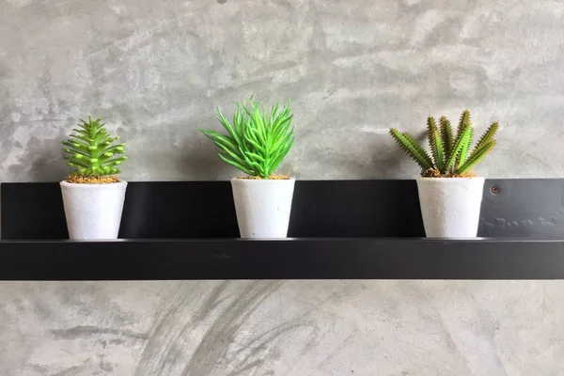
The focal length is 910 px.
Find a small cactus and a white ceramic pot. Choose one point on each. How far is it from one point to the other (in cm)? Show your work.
Small cactus: at (447, 147), depth ≈ 102.3 cm
White ceramic pot: at (450, 206), depth ≈ 99.8 cm
Gap across the image ≈ 6.6 cm
Depth gap = 102.3 - 99.8 = 2.5 cm
Total distance = √(gap across the image² + depth gap²) = √(6.6² + 2.5²) = 7.1 cm
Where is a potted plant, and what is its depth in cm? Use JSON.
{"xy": [259, 167], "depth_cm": 101.0}
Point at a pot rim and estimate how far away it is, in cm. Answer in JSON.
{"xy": [450, 179], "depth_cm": 99.6}
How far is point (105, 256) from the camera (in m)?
0.97
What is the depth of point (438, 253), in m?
0.96
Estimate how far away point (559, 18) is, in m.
1.07
